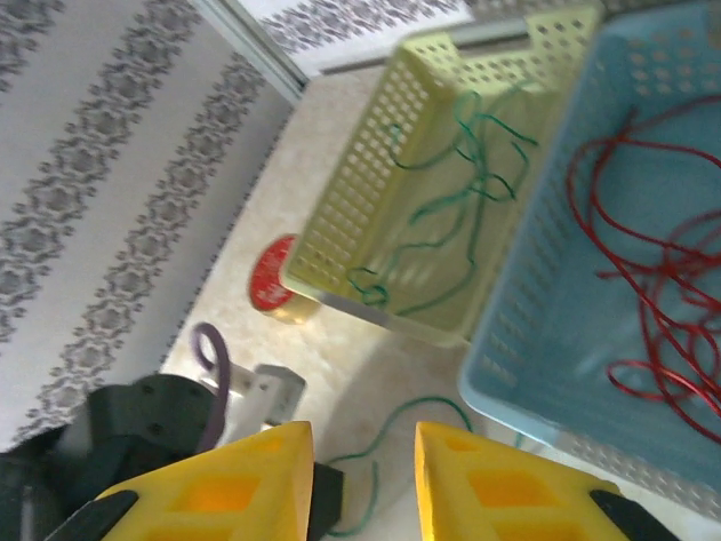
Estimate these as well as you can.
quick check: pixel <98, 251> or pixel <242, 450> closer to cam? pixel <242, 450>
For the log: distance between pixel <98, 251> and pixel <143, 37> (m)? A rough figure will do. 0.30 meters
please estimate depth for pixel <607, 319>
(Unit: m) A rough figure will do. 0.32 meters
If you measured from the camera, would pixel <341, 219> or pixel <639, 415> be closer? pixel <639, 415>
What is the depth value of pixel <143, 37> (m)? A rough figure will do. 0.62 meters
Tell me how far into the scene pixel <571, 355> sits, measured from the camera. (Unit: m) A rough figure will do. 0.32 meters
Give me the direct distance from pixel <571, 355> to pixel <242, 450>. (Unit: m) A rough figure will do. 0.30 meters
